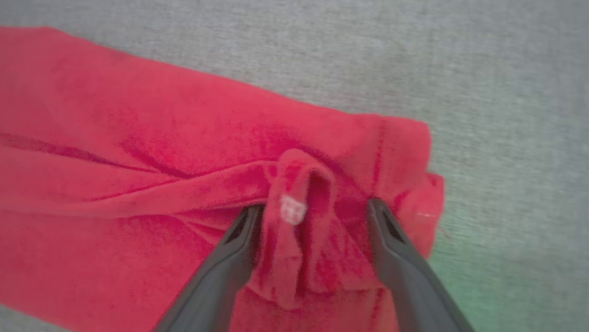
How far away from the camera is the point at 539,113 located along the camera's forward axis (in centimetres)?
10.6

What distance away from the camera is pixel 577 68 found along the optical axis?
4.25 inches

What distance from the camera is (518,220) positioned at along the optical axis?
10.0 centimetres

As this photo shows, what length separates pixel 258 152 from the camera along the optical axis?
0.336 ft

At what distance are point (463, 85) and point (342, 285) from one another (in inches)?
3.89

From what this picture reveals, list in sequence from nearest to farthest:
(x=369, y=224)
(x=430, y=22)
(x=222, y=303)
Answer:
(x=222, y=303) < (x=369, y=224) < (x=430, y=22)

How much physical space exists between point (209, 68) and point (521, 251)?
155 millimetres

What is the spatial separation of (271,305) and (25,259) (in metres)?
0.11

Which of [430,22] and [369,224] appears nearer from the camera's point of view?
[369,224]

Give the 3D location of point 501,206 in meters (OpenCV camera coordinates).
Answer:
(0.084, 0.017, 0.101)

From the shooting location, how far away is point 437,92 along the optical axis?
0.11 metres

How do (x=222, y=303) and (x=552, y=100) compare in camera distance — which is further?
(x=552, y=100)

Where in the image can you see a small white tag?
(292,210)

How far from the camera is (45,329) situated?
12.1 centimetres

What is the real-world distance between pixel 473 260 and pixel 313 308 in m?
0.07

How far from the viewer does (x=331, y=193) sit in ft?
0.31

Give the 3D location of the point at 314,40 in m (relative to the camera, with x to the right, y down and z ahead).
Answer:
(0.009, -0.059, 0.121)

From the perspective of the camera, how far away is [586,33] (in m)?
0.11
